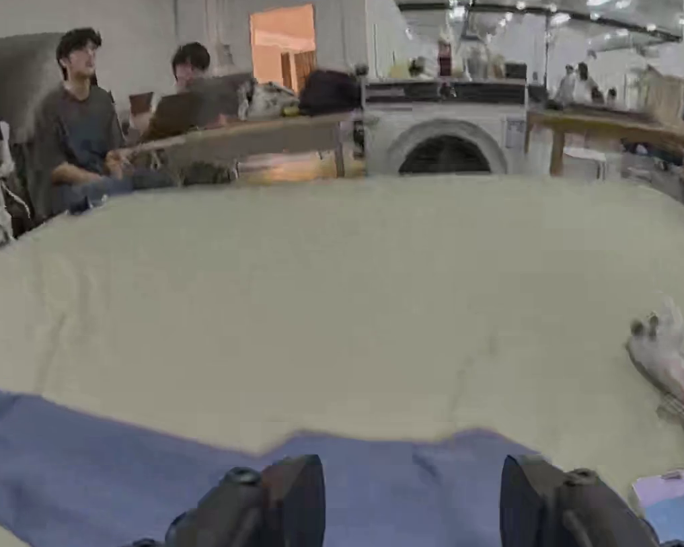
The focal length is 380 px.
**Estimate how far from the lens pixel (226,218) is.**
83.5 centimetres.

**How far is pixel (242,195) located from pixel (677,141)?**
151.9 centimetres.

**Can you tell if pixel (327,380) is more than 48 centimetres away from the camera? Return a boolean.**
False

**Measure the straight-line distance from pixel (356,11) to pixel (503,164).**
543.7 centimetres.

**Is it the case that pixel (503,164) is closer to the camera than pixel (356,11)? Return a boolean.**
True

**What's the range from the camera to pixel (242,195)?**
103.5 centimetres.

